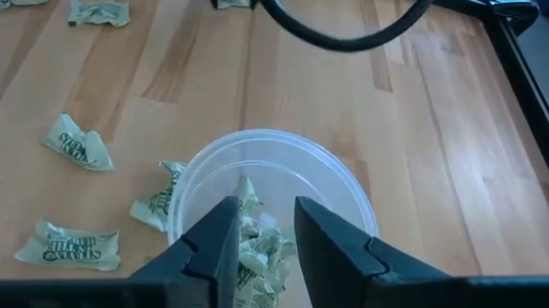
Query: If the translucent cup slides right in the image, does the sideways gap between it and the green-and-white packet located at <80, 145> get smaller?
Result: No
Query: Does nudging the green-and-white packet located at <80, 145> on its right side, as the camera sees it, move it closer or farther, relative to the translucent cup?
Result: Farther
